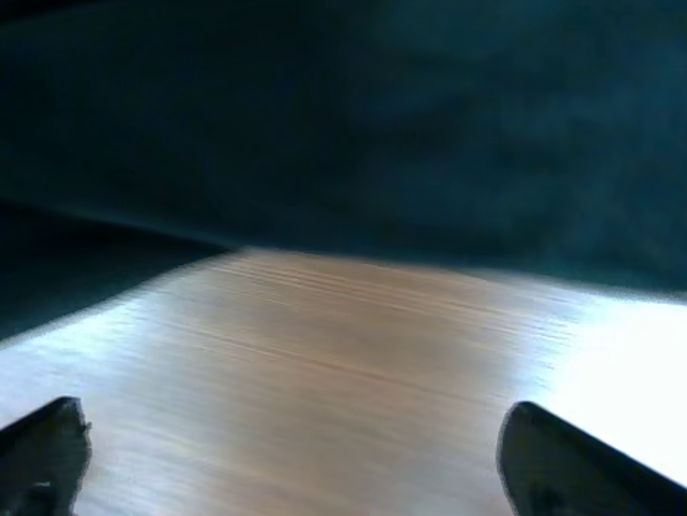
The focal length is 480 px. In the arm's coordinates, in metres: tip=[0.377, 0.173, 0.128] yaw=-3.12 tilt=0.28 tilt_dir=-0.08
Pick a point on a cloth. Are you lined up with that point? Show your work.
Cloth: pixel (86, 140)
Spot straight below the gripper: (377, 219)
Offset right in the picture ~ -0.139 m
Offset up in the picture ~ 0.027 m
Picture right, in the arm's axes = (cos(yaw), sin(yaw)) = (cos(-3.12), sin(-3.12)) = (-1.000, -0.022)
Picture up, in the arm's axes = (-sin(yaw), cos(yaw)) = (0.022, -1.000)
Move = offset right * picture right + offset up * picture up = -0.139 * (-1.000, -0.022) + 0.027 * (0.022, -1.000) = (0.140, -0.024) m
Goal = tip + move = (0.377, 0.173) + (0.140, -0.024) = (0.517, 0.149) m
Length of the move = sqrt(0.140**2 + (-0.024)**2) = 0.142 m
Lined up (within 0.02 m)? 0.142 >= 0.02, so no
